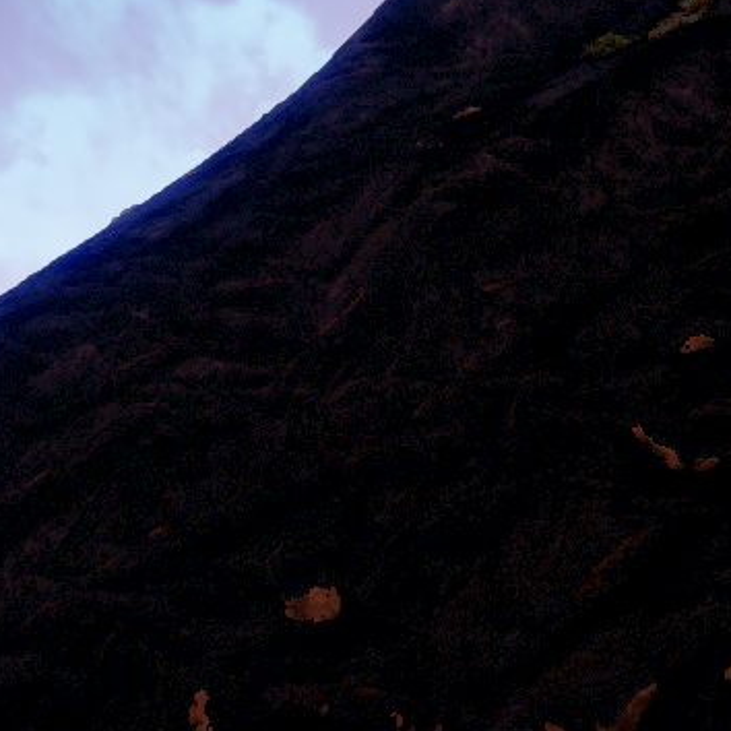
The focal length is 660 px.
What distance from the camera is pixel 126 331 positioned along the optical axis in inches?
291

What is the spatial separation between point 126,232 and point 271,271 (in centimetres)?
308

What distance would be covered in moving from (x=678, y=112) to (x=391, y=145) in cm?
342

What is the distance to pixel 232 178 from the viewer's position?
352 inches

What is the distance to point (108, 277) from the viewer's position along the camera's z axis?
325 inches

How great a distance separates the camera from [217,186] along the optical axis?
354 inches

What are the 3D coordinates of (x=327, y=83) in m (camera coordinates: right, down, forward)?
(-0.55, -4.22, 9.55)

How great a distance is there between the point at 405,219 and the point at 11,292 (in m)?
5.59

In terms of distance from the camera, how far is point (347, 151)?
26.3 feet

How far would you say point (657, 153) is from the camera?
5.36m

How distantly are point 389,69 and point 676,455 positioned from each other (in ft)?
23.8

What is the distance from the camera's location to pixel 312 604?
447 cm

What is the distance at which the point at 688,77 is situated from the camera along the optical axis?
552 centimetres

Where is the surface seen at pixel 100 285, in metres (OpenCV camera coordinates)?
(-2.96, -0.99, 8.18)

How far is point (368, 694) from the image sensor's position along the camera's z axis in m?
3.83

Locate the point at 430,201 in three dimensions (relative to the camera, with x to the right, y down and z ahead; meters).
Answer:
(0.64, -1.61, 6.22)

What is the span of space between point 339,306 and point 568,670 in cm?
381
